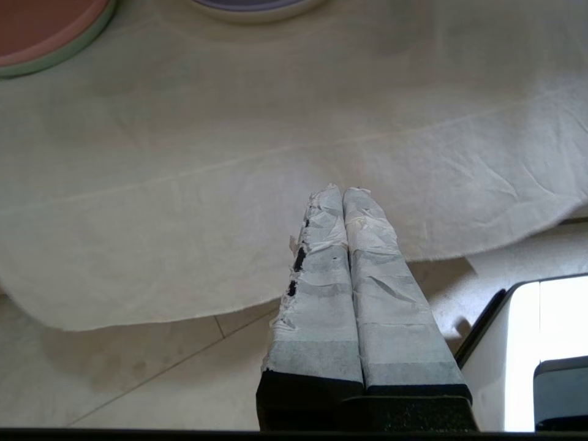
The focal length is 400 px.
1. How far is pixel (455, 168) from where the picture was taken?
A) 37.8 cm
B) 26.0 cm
A
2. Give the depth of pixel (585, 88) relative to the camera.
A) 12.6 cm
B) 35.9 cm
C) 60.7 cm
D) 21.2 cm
B
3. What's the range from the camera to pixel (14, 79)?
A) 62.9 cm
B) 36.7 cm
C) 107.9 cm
B
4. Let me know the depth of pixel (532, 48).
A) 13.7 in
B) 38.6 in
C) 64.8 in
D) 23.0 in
A
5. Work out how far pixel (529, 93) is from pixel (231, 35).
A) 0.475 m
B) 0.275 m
B
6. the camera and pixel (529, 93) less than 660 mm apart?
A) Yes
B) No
A
